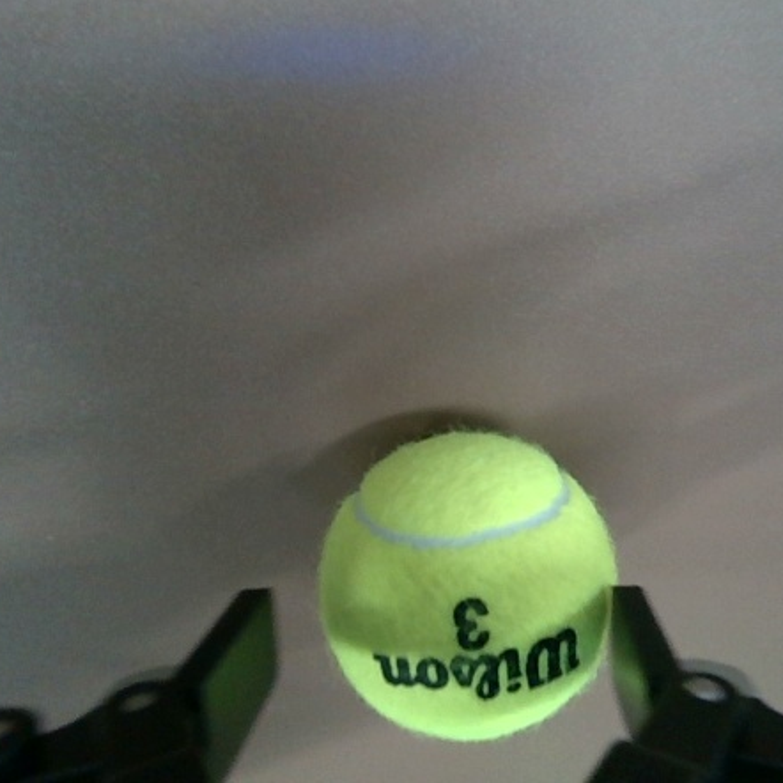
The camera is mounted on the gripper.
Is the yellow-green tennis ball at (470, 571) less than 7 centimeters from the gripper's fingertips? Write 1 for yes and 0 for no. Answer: 1
